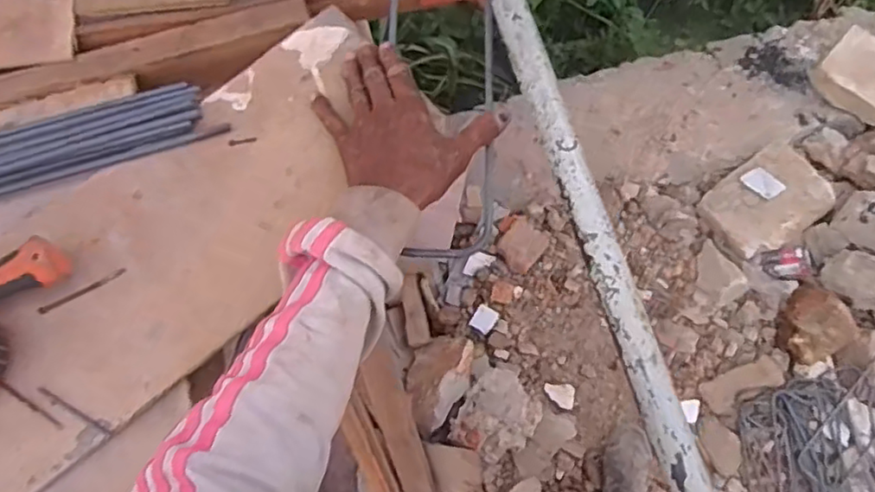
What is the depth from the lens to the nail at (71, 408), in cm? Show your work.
Edges: (37, 389), (112, 433)
True span across the line of sight ≈ 6.9 cm
Span in the image = sqrt((112 - 37)^2 + (433 - 389)^2) = 87 px
Focal length ≈ 630 px
Distance from the camera = focal length * true span / span in the image = 630 * 6.9 / 87 = 50.0 cm
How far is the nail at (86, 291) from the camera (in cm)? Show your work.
Edges: (37, 313), (126, 270)
True span across the line of sight ≈ 8.2 cm
Span in the image = sqrt((126 - 37)^2 + (313 - 270)^2) = 99 px
Distance from the camera = focal length * true span / span in the image = 630 * 8.2 / 99 = 52.2 cm
